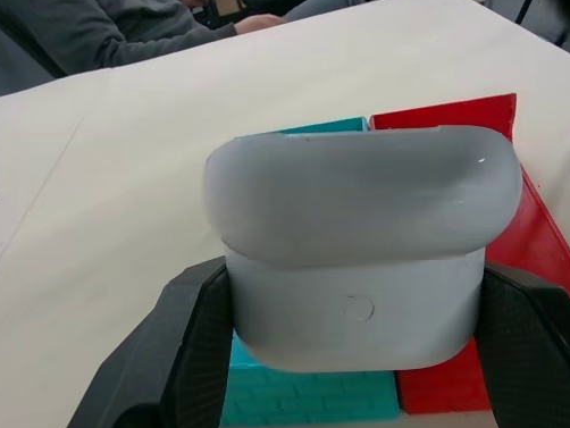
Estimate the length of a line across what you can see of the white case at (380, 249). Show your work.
True span ~ 4.9 cm
Edge pixels: (225, 256), (486, 245)
Span in pixels = sqrt((486 - 225)**2 + (256 - 245)**2) = 261 px
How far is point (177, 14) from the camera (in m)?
1.019
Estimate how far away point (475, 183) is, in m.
0.074
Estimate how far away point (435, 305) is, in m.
0.084
